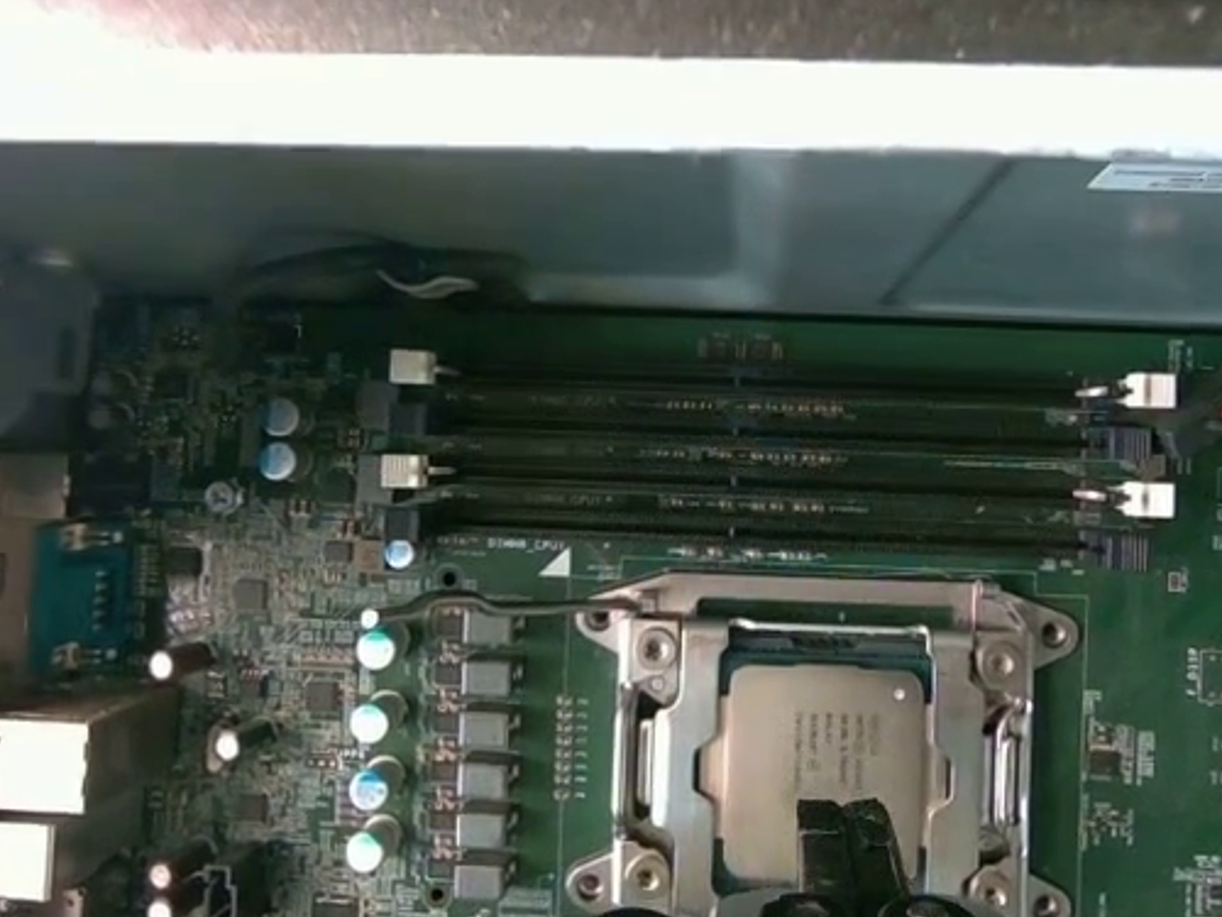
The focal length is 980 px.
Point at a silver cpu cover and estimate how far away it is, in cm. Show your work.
Pixel: (761, 707)
Opposite edges: (613, 747), (1029, 760)
Size in pixels = sqrt((1029 - 613)**2 + (760 - 747)**2) = 416 px
Real size ~ 8.3 cm
Distance from the camera = focal length * real size / size in pixels = 980 * 8.3 / 416 = 19.6 cm
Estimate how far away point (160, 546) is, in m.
0.21
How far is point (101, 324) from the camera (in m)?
0.21
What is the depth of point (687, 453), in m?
0.20
